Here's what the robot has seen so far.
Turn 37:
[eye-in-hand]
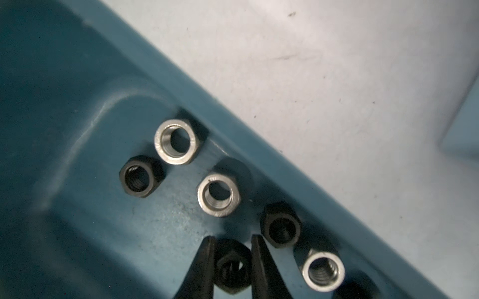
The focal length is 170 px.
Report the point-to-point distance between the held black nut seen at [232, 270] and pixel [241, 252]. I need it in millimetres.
10 mm
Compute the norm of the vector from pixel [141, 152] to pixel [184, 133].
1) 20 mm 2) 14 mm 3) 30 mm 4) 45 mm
3) 30 mm
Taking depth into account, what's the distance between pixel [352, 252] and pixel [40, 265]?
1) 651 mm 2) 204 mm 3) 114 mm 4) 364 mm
2) 204 mm
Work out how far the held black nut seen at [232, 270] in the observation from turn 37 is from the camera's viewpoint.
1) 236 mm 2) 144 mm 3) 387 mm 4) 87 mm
4) 87 mm
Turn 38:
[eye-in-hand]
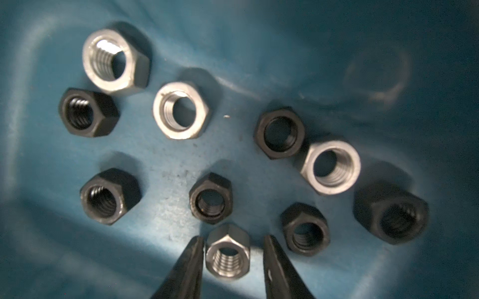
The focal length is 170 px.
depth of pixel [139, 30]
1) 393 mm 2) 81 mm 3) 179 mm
2) 81 mm
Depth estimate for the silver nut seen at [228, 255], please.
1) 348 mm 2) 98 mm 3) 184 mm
2) 98 mm
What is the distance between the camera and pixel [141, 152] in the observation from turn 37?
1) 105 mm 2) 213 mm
1) 105 mm
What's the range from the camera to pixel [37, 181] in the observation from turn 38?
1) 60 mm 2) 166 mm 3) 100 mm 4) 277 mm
3) 100 mm
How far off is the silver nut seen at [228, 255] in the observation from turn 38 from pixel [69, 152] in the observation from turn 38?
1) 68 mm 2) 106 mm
2) 106 mm
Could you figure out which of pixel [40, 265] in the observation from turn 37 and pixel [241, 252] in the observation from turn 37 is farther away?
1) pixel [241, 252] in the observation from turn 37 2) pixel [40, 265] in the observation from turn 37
2) pixel [40, 265] in the observation from turn 37
